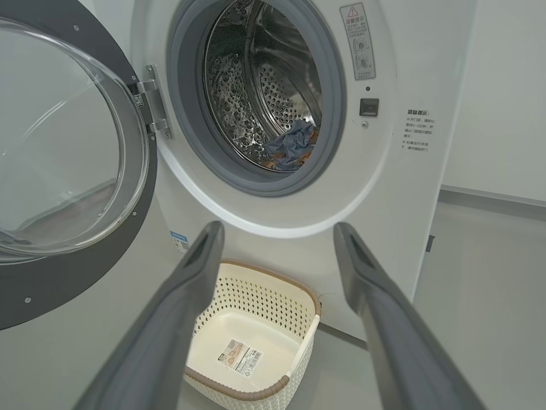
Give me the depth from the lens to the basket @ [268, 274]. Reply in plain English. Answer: It's 56.5 cm away.
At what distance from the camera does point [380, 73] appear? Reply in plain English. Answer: Maybe 31.5 cm.
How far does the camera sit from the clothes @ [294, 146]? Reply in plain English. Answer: 60.3 cm.
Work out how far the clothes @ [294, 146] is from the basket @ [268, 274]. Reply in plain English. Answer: ~27.4 cm
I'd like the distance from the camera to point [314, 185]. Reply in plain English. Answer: 44.0 cm.
